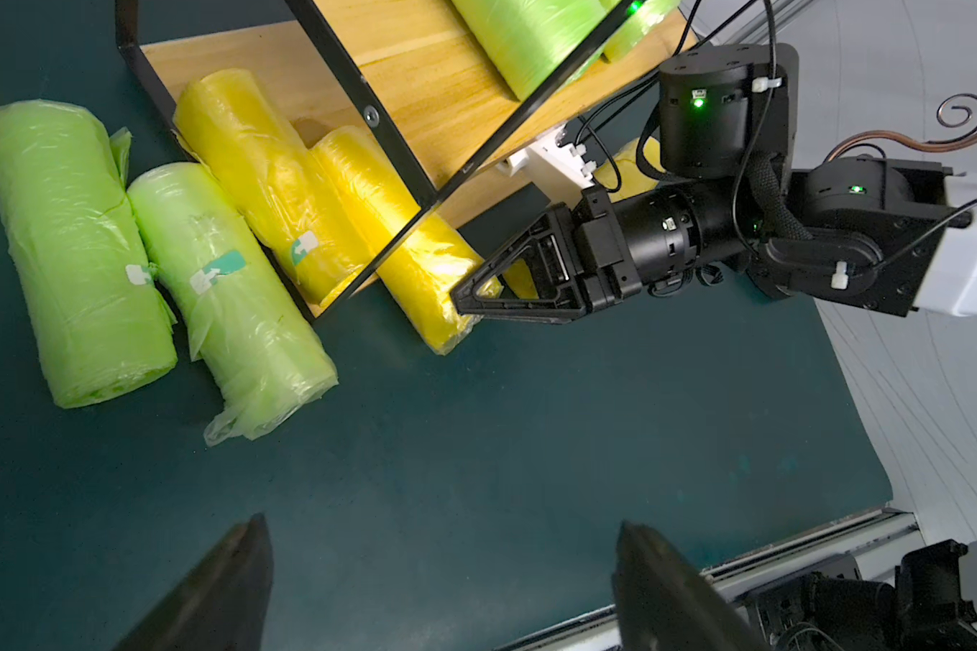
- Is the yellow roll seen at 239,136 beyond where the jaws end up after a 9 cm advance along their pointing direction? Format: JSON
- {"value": true}
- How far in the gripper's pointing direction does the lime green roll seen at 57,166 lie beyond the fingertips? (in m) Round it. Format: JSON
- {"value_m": 0.16}
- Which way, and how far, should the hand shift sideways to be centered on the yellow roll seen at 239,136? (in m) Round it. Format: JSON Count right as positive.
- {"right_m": -0.11}
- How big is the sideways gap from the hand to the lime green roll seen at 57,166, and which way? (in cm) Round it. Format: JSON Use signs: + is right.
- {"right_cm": -18}
